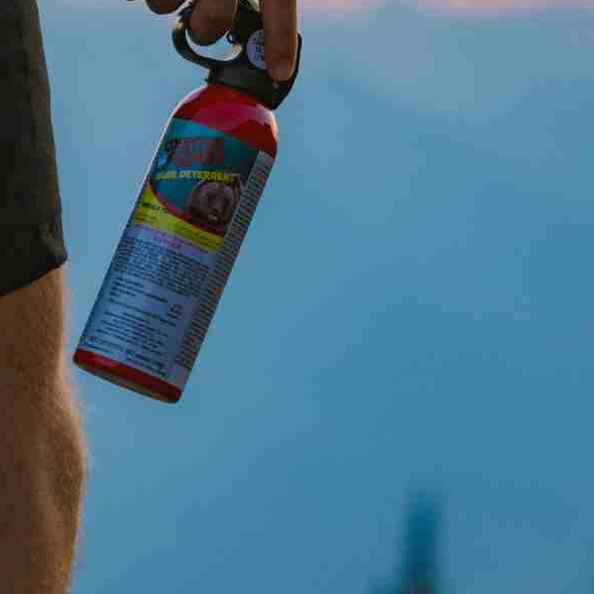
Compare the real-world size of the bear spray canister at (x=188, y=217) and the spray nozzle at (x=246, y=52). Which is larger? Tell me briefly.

bigger is the bear spray canister

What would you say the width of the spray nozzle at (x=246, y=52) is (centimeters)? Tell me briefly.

5 cm

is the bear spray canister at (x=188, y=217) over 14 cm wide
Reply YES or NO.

NO.

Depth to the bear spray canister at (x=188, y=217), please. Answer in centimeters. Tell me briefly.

It's roughly 139 cm from the lens.

